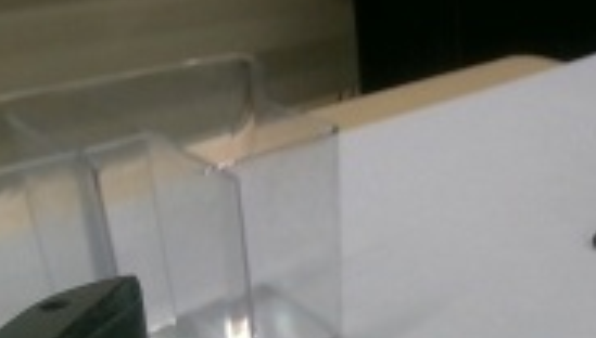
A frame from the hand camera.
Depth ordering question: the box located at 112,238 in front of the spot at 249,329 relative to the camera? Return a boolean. True
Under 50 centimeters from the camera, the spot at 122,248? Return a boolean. True
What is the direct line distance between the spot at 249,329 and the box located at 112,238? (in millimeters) 63
